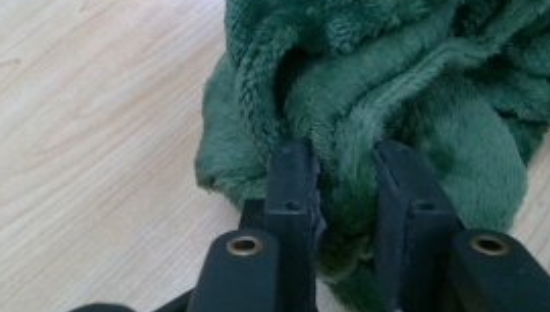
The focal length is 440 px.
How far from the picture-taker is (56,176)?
0.184 meters

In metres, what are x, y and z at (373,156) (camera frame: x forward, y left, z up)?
(0.091, -0.021, 0.000)

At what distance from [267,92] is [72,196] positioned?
0.386 feet

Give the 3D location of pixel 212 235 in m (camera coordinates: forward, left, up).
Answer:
(0.165, 0.023, -0.029)

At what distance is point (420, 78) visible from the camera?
0.096 m

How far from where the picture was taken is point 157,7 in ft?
0.707

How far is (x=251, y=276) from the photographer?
0.208 feet

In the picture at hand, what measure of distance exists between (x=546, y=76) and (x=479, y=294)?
115 mm

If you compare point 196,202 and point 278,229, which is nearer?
point 278,229

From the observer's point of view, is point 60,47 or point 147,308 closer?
point 147,308

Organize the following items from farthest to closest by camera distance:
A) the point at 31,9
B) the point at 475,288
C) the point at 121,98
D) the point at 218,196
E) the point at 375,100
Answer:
the point at 31,9
the point at 121,98
the point at 218,196
the point at 375,100
the point at 475,288

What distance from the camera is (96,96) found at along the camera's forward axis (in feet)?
0.650

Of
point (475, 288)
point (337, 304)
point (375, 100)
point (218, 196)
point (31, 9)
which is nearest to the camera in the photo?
point (475, 288)

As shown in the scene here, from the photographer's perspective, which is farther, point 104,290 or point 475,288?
point 104,290

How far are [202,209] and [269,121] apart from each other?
0.081m

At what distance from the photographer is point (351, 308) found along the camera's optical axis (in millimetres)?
114

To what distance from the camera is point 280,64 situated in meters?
0.101

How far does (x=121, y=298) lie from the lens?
16.0 centimetres

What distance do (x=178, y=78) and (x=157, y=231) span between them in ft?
0.225

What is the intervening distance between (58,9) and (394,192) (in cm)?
21.2

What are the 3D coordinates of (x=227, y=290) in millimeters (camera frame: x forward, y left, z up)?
(61, 6, -18)

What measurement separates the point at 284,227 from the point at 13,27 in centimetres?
21.3

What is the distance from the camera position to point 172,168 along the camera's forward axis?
17.9cm
